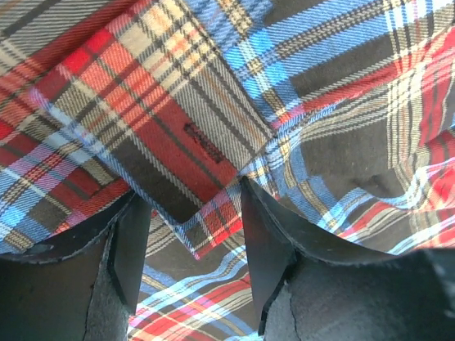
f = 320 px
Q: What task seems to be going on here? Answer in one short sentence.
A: The gripper seems to be handling a plaid garment, near a flap with a buttonhole.
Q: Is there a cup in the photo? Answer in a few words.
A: No, there isn't.
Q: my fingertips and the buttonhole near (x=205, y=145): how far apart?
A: 3.2 cm
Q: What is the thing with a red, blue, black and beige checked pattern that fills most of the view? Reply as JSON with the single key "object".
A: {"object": "plaid fabric"}
